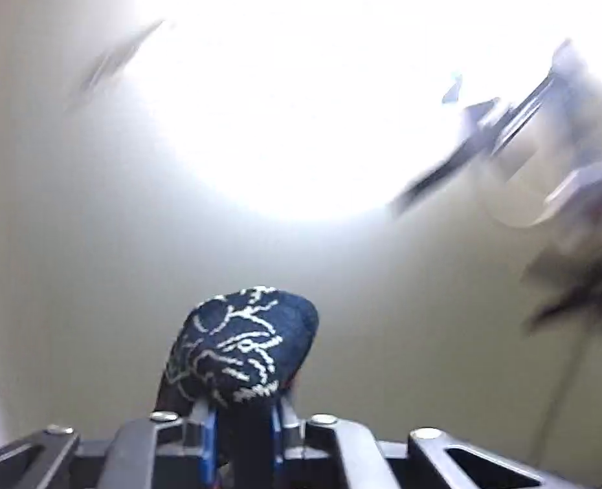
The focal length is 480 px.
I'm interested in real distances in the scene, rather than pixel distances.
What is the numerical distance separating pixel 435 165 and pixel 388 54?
0.132m

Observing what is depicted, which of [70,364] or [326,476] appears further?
[70,364]

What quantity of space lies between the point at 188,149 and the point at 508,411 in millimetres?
500

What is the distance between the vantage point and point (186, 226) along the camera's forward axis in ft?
2.015

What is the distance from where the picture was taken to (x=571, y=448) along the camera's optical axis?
44.3 centimetres

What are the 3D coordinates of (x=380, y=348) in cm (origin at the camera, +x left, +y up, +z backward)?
(-9.1, -11.5, -52.6)

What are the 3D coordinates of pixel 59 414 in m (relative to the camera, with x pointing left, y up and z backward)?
(0.447, -0.315, -0.776)

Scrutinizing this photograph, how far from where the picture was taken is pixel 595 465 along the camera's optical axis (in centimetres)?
43.0

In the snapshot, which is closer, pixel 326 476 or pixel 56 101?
pixel 326 476

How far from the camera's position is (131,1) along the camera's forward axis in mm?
641

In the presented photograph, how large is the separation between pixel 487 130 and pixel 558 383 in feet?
0.899

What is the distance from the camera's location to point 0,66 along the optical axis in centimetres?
76.7

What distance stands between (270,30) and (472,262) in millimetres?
355

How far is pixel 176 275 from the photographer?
24.73 inches

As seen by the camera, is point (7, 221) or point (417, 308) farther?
point (7, 221)

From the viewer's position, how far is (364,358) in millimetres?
535

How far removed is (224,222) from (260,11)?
27.0 centimetres

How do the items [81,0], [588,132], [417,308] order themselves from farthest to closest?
[81,0], [417,308], [588,132]

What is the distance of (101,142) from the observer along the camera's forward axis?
2.178 ft

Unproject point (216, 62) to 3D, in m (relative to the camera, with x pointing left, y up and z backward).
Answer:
(0.103, 0.234, -0.577)

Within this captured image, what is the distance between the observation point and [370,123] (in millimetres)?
507

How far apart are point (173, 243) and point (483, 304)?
39.6cm

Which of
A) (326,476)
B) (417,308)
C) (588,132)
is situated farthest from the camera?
(417,308)
